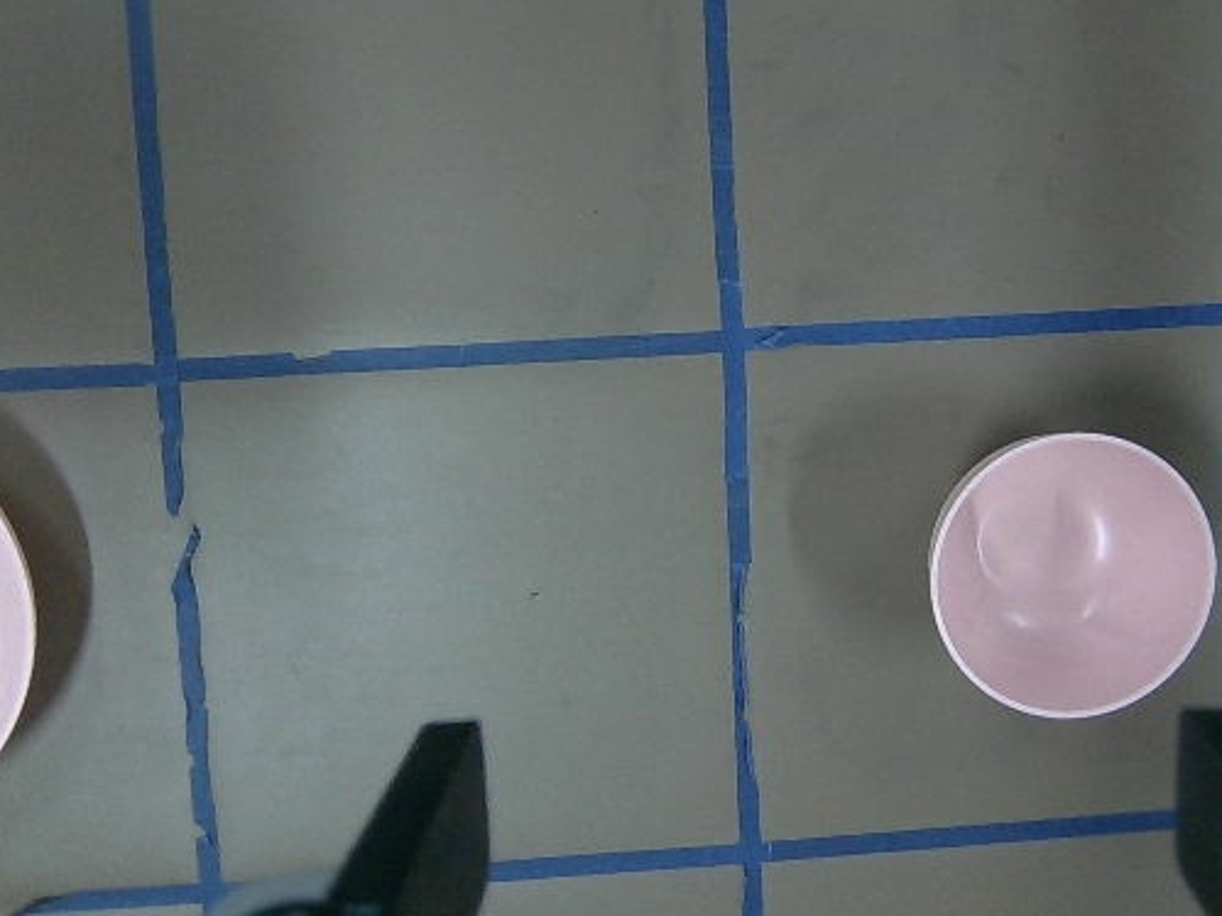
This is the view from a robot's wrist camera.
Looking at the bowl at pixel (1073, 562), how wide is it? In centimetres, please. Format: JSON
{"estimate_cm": 11.6}
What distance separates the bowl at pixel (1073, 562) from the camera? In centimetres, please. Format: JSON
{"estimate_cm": 51.6}
